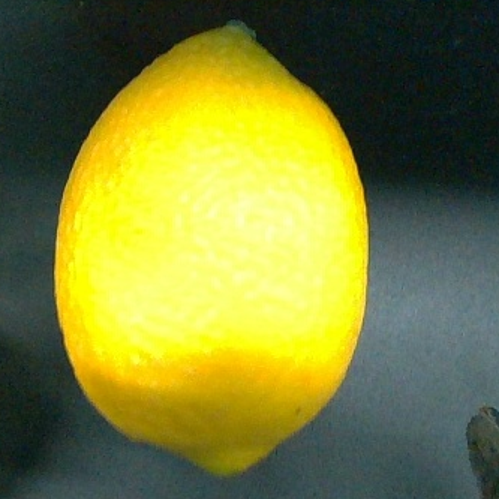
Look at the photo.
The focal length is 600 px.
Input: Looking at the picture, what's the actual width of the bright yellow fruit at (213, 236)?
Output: approximately 6.8 cm
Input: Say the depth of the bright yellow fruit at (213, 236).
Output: approximately 9.5 cm
